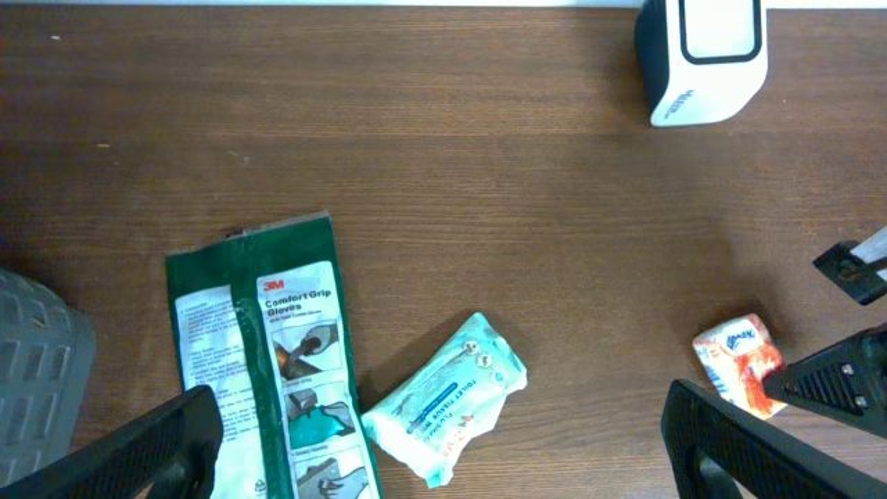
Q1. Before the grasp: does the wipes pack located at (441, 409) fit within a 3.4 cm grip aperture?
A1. no

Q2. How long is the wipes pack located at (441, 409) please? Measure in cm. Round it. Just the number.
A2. 11

